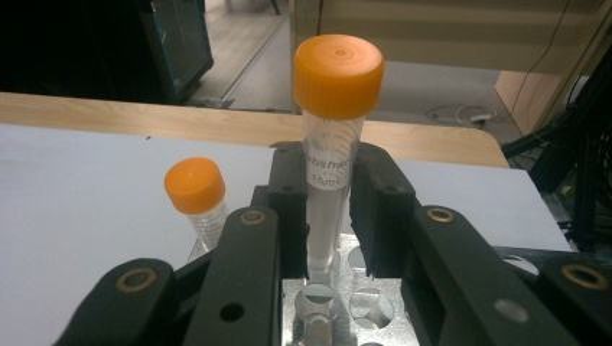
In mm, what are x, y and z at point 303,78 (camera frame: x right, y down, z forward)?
(0, -19, 63)

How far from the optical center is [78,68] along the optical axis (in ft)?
3.88

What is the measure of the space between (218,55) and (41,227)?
2243 mm

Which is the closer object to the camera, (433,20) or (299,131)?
(299,131)

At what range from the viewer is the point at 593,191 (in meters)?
1.01

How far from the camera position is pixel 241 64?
2.15m

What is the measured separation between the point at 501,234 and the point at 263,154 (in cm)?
22.5

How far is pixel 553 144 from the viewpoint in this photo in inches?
42.74

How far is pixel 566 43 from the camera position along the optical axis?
115.5 centimetres

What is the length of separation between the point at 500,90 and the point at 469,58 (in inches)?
27.68

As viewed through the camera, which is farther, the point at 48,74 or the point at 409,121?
the point at 409,121

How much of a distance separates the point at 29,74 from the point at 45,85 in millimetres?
57

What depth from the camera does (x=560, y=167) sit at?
3.654 feet

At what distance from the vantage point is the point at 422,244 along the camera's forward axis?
67 millimetres

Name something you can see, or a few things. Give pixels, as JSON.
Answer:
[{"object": "metal rack", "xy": [347, 306]}]

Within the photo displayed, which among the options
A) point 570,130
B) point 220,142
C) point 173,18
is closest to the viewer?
point 220,142

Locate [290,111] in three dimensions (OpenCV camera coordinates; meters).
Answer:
(-0.076, -0.333, 1.677)

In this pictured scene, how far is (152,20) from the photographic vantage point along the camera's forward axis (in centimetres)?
128.3
